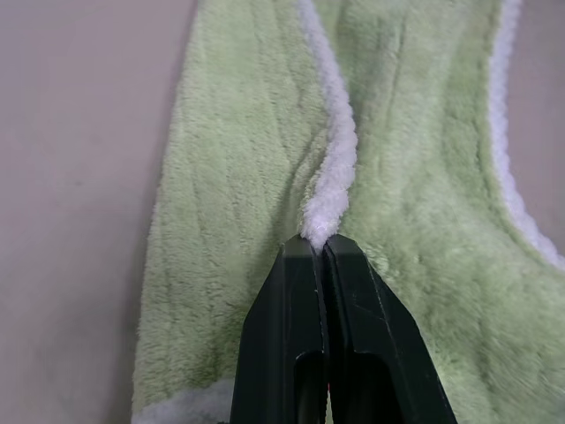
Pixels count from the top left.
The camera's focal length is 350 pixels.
Checking: how far is the point at (296, 88) from my camera right now? Report lengths in metres. A rough figure will do. -> Close to 0.13 metres.
Say the depth of the point at (284, 148). Report lengths in metres. A rough figure will do. -> Looks like 0.12 metres.
what is distance of the point at (481, 54) to the camera
Report lengths in metres. A rough figure will do. -> It's 0.15 metres away.
Which one's nearer, the point at (88, 329) or the point at (513, 93)? -> The point at (88, 329) is nearer the lens.
Need depth of the point at (206, 158) from the camera. Report lengths in metres. A rough figure will do. -> About 0.12 metres from the camera.
How far away does the point at (199, 55) sit from the point where this was shot? Report lengths in metres. A rough figure will do. -> It's roughly 0.15 metres from the lens.
In the actual world, the point at (199, 55) is how far from the point at (88, 329)? Report lengths in metres. A rough figure will do. -> roughly 0.12 metres
